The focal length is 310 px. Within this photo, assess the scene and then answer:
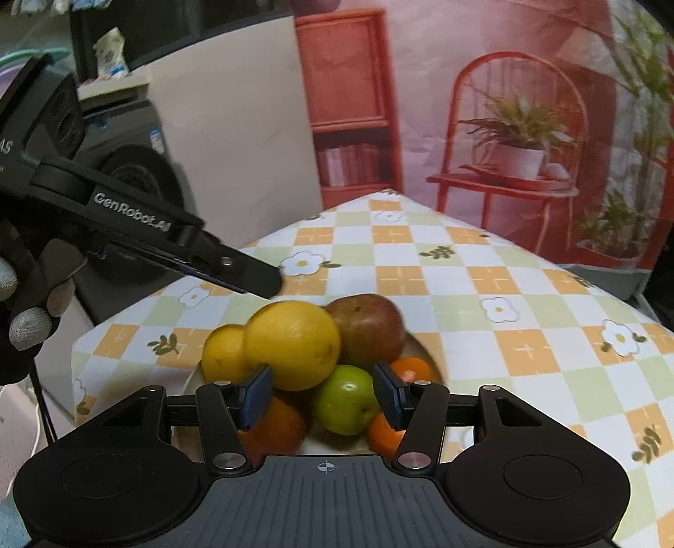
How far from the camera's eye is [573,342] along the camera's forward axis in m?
0.233

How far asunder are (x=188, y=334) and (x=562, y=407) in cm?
36.3

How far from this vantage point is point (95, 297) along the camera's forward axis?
803 millimetres

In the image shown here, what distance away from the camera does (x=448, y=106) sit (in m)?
0.590

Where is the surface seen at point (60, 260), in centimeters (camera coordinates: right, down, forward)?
(-13.3, -1.8, 11.8)

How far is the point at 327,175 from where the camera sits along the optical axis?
0.750 m

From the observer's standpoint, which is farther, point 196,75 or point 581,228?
point 196,75

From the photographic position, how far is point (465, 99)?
570 millimetres

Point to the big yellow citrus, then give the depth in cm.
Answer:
(293, 346), 16.9 cm

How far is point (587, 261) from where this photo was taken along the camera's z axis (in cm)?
74.0

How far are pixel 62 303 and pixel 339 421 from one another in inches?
7.03

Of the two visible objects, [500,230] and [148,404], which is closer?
[148,404]

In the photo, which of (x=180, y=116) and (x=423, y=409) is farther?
(x=180, y=116)

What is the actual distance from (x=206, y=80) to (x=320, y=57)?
22.18 inches

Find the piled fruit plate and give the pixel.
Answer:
(426, 346)

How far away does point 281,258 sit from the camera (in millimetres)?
408

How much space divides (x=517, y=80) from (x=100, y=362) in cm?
94.5

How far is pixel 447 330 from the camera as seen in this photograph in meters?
0.276

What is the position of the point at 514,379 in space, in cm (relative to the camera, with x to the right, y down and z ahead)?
(15.9, 7.0, 21.9)
